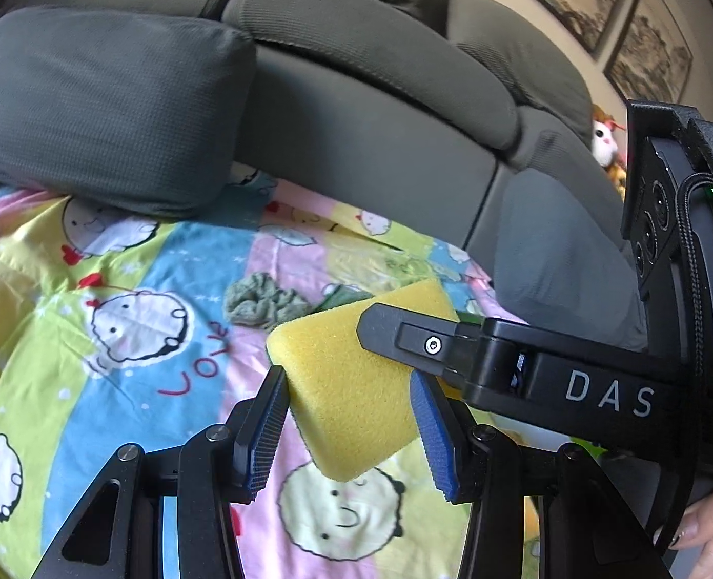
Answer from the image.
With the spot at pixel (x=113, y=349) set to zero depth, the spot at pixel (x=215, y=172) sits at 21.4 cm.
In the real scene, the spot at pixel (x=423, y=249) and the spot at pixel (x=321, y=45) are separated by 49.0 cm, point to point.
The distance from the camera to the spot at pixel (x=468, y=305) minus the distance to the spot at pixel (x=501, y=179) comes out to -13.3 cm.
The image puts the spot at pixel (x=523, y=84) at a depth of 61.7 cm.
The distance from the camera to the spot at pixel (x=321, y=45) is 47.0 cm.
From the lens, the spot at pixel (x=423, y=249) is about 69.6 cm away.
